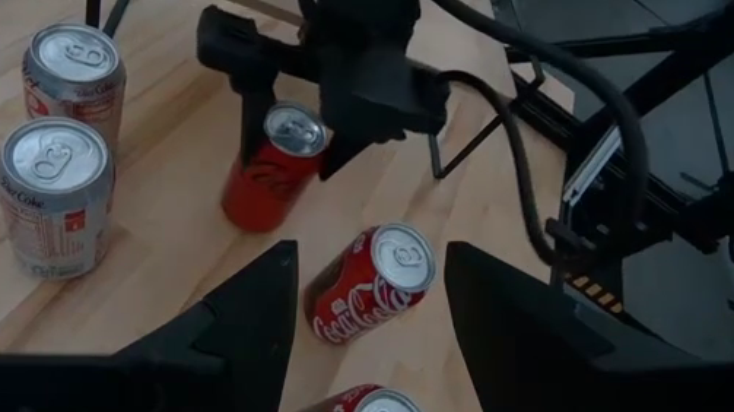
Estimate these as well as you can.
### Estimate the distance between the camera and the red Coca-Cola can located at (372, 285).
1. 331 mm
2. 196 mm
1

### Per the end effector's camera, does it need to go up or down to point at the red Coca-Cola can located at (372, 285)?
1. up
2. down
2

